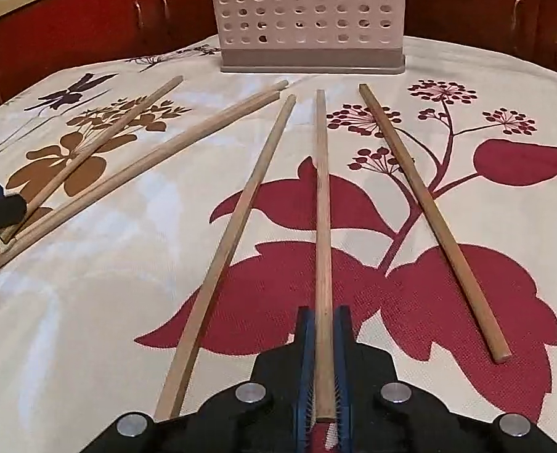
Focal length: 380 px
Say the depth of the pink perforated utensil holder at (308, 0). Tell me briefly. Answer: About 291 mm from the camera.
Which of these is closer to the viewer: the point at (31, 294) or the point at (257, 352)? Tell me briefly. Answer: The point at (257, 352) is closer.
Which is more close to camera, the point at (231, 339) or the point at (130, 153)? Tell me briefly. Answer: Pretty sure it's the point at (231, 339).
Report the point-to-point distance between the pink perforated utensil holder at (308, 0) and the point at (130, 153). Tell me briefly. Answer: Approximately 199 mm.
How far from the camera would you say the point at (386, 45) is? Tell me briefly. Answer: Estimated at 304 mm.
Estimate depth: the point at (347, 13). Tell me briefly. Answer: 291 mm.
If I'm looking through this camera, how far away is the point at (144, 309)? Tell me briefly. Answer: Approximately 148 mm.
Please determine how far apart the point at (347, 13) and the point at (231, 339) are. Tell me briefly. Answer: approx 286 mm
